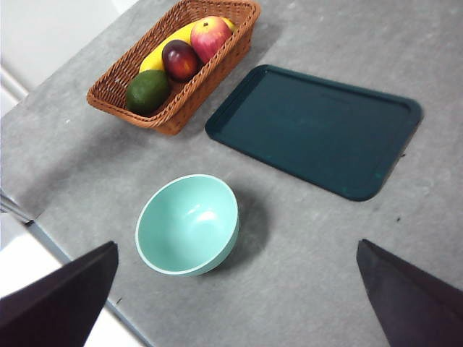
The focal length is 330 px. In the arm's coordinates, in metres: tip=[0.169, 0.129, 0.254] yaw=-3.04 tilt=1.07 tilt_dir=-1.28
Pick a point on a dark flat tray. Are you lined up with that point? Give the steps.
Dark flat tray: pixel (318, 126)
Where the gripper would land if lowered straight down: below the image
Gap right in the image ≈ 0.042 m
Gap up in the image ≈ 0.275 m
Image right, in the arm's axes = (cos(yaw), sin(yaw)) = (cos(-3.04), sin(-3.04)) = (-0.995, -0.101)
Image up, in the arm's axes = (-sin(yaw), cos(yaw)) = (0.101, -0.995)
Move = gap right · image right + gap up · image up = 0.042 · (-0.995, -0.101) + 0.275 · (0.101, -0.995) = (-0.014, -0.278) m
Goal = tip + move = (0.169, 0.129) + (-0.014, -0.278) = (0.155, -0.149) m
Length of the move = √((-0.014)² + (-0.278)²) = 0.278 m
Lined up (within 0.02 m)? 0.278 ≥ 0.02, so no
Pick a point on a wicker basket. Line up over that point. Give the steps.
Wicker basket: pixel (173, 123)
Where the gripper would land if lowered straight down: below the image
Gap right in the image ≈ -0.166 m
Gap up in the image ≈ 0.312 m
Image right, in the arm's axes = (cos(yaw), sin(yaw)) = (cos(-3.04), sin(-3.04)) = (-0.995, -0.101)
Image up, in the arm's axes = (-sin(yaw), cos(yaw)) = (0.101, -0.995)
Move = gap right · image right + gap up · image up = -0.166 · (-0.995, -0.101) + 0.312 · (0.101, -0.995) = (0.197, -0.294) m
Goal = tip + move = (0.169, 0.129) + (0.197, -0.294) = (0.366, -0.165) m
Length of the move = √(0.197² + (-0.294)²) = 0.354 m
Lined up already (within 0.02 m)? 0.354 ≥ 0.02, so no
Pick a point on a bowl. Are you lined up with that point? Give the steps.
Bowl: pixel (188, 224)
Where the gripper would land if lowered straight down: below the image
Gap right in the image ≈ -0.137 m
Gap up in the image ≈ 0.150 m
Image right, in the arm's axes = (cos(yaw), sin(yaw)) = (cos(-3.04), sin(-3.04)) = (-0.995, -0.101)
Image up, in the arm's axes = (-sin(yaw), cos(yaw)) = (0.101, -0.995)
Move = gap right · image right + gap up · image up = -0.137 · (-0.995, -0.101) + 0.150 · (0.101, -0.995) = (0.151, -0.135) m
Goal = tip + move = (0.169, 0.129) + (0.151, -0.135) = (0.320, -0.006) m
Length of the move = √(0.151² + (-0.135)²) = 0.203 m
Lined up (within 0.02 m)? 0.203 ≥ 0.02, so no
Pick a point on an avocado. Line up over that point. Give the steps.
Avocado: pixel (148, 90)
Where the gripper would land if lowered straight down: below the image
Gap right in the image ≈ -0.202 m
Gap up in the image ≈ 0.369 m
Image right, in the arm's axes = (cos(yaw), sin(yaw)) = (cos(-3.04), sin(-3.04)) = (-0.995, -0.101)
Image up, in the arm's axes = (-sin(yaw), cos(yaw)) = (0.101, -0.995)
Move = gap right · image right + gap up · image up = -0.202 · (-0.995, -0.101) + 0.369 · (0.101, -0.995) = (0.238, -0.347) m
Goal = tip + move = (0.169, 0.129) + (0.238, -0.347) = (0.407, -0.218) m
Length of the move = √(0.238² + (-0.347)²) = 0.421 m
Lined up already (within 0.02 m)? 0.421 ≥ 0.02, so no
